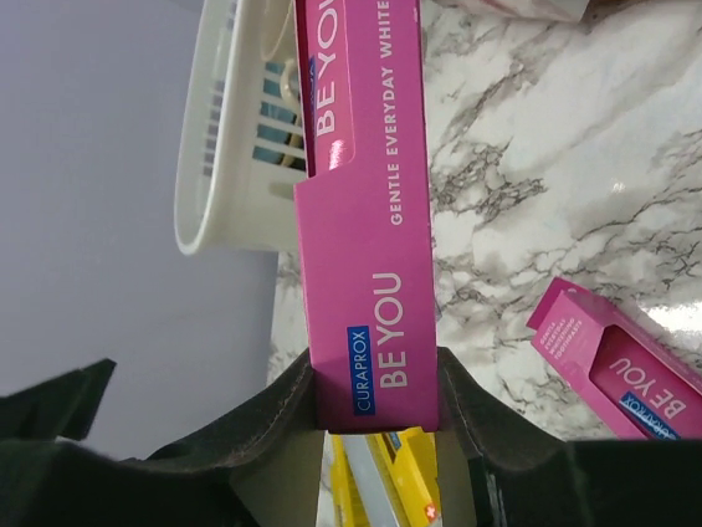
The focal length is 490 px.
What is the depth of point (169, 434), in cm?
72.9
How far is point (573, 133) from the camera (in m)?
0.309
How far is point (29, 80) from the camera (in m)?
0.645
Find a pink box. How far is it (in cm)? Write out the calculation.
Location: (641, 390)
Endpoints: (607, 426), (667, 351)
Apparent size = sqrt((667 - 607)^2 + (426 - 351)^2) = 96 px
Real size: about 4.7 cm
Depth = focal length * real size / apparent size = 490 * 4.7 / 96 = 24.0 cm
